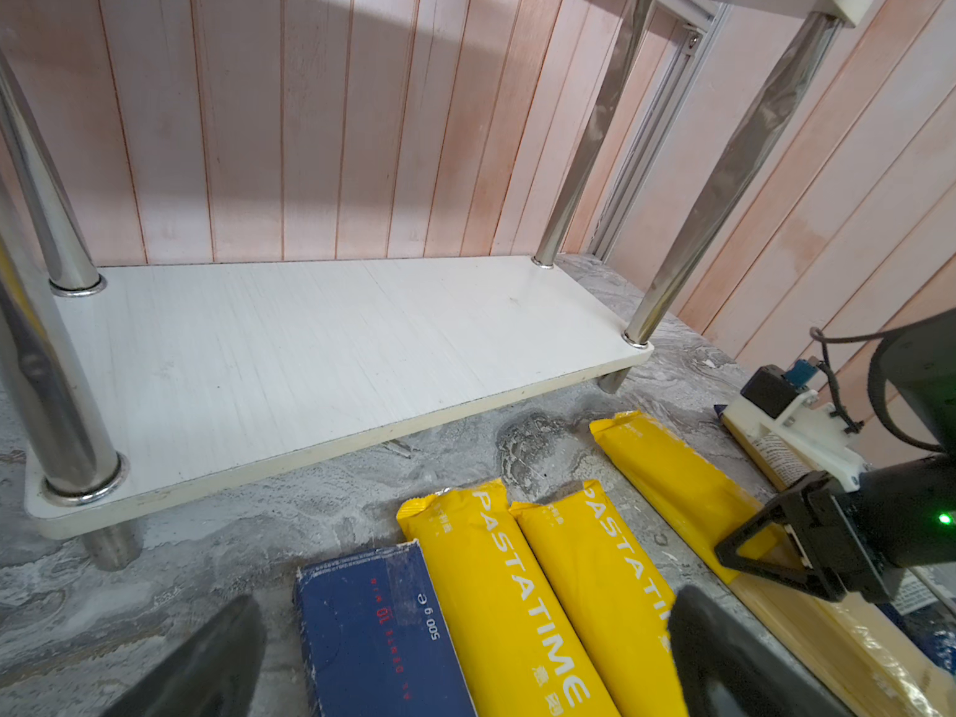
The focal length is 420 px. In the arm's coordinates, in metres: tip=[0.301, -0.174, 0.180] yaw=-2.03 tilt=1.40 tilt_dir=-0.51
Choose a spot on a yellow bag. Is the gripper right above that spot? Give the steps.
Yellow bag: at (533, 679)
Where the gripper would land: below the image
Error right in the image ≈ 0.075 m
Error up in the image ≈ 0.040 m
Image right, in the arm's axes = (cos(yaw), sin(yaw)) = (cos(-2.03), sin(-2.03)) = (-0.443, -0.896)
Image up, in the arm's axes = (-sin(yaw), cos(yaw)) = (0.896, -0.443)
Move = error right · image right + error up · image up = 0.075 · (-0.443, -0.896) + 0.040 · (0.896, -0.443) = (0.003, -0.085) m
New position = tip + move = (0.301, -0.174) + (0.003, -0.085) = (0.304, -0.259) m
Length of the move = √(0.003² + (-0.085)²) = 0.085 m
Lined up (within 0.02 m)? 0.085 ≥ 0.02, so no
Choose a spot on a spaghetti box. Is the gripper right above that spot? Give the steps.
Spaghetti box: at (380, 656)
Where the gripper would land: below the image
Error right in the image ≈ -0.008 m
Error up in the image ≈ 0.039 m
Image right, in the arm's axes = (cos(yaw), sin(yaw)) = (cos(-2.03), sin(-2.03)) = (-0.443, -0.896)
Image up, in the arm's axes = (-sin(yaw), cos(yaw)) = (0.896, -0.443)
Move = error right · image right + error up · image up = -0.008 · (-0.443, -0.896) + 0.039 · (0.896, -0.443) = (0.038, -0.010) m
New position = tip + move = (0.301, -0.174) + (0.038, -0.010) = (0.339, -0.184) m
Length of the move = √(0.038² + (-0.010)²) = 0.039 m
Lined up (within 0.02 m)? 0.039 ≥ 0.02, so no
